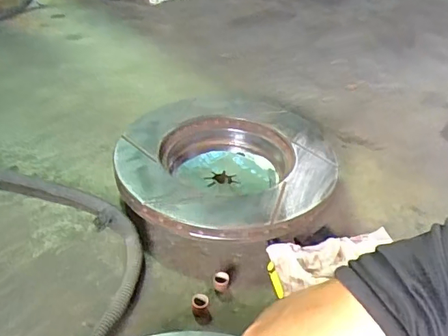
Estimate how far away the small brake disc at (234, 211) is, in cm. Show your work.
Opposite edges: (112, 163), (338, 176)
True span ≈ 27.1 cm
Apparent span = sqrt((338 - 112)^2 + (176 - 163)^2) = 226 px
Focal length ≈ 480 px
Distance = focal length * true span / apparent span = 480 * 27.1 / 226 = 57.6 cm
